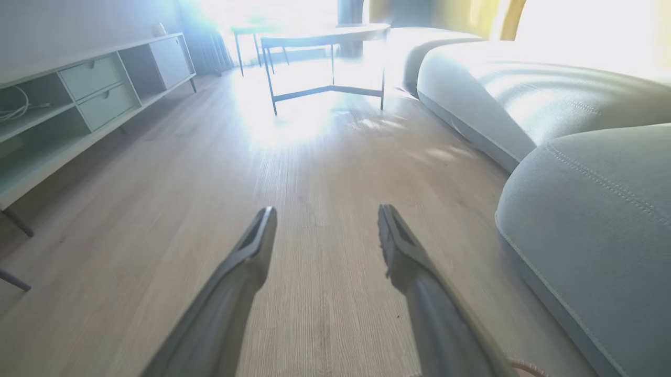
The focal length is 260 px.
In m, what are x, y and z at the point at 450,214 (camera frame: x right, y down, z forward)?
(0.376, 0.113, 0.816)

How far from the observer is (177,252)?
0.778 m

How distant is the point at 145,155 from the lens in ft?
4.404

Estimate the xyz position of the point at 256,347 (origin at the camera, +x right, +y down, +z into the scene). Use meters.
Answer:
(-0.164, 0.362, 0.540)

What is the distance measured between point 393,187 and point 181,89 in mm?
2457

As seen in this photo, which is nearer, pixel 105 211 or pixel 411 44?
pixel 105 211

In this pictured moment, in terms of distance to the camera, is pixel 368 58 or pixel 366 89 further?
pixel 368 58

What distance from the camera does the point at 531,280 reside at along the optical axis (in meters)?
0.531

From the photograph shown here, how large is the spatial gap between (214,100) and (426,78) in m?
1.619

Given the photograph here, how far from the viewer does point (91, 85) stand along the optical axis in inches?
46.51

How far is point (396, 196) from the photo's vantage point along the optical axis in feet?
2.992

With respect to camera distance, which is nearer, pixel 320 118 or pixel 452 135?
pixel 452 135

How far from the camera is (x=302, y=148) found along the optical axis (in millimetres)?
1271

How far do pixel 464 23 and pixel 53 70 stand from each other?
2400 millimetres

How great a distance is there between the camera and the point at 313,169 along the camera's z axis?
1106 mm

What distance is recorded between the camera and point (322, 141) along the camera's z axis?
4.332ft

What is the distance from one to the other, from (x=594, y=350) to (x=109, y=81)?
200.2cm

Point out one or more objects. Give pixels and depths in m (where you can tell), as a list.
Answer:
- low cabinet (89,89): 1.174 m
- metal-legged table (326,33)
